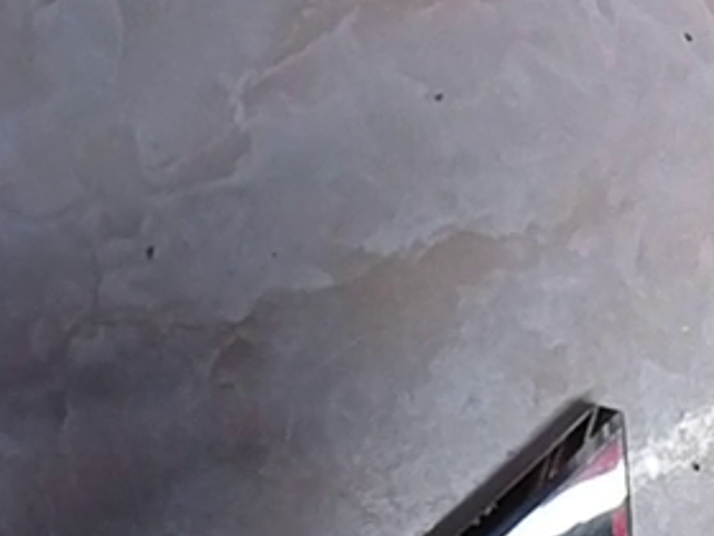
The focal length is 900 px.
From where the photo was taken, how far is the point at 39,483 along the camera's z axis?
14.3 centimetres

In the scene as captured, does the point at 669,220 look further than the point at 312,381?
Yes

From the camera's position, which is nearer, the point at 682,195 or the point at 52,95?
the point at 52,95

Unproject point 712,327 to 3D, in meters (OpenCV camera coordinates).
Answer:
(0.075, 0.014, 0.182)

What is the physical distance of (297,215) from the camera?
15.7 centimetres

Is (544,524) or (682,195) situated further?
(682,195)

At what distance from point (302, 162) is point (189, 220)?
0.022 metres

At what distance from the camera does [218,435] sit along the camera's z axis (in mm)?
152

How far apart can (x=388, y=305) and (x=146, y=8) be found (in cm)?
6.8

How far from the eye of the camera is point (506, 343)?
0.168 m

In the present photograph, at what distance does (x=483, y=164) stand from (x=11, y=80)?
3.41 inches

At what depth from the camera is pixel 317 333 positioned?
157mm

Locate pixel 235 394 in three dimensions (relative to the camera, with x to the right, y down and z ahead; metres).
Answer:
(-0.021, 0.022, 0.153)

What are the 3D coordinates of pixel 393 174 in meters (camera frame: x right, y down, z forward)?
(0.007, -0.017, 0.162)

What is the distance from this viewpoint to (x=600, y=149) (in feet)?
0.573

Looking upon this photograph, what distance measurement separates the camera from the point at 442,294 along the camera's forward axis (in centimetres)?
16.4

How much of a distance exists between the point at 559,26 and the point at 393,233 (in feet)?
0.180

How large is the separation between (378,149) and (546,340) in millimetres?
49

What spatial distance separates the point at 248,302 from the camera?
15.4 centimetres

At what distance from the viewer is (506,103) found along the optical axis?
0.554ft

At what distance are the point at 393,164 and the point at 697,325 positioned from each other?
74mm
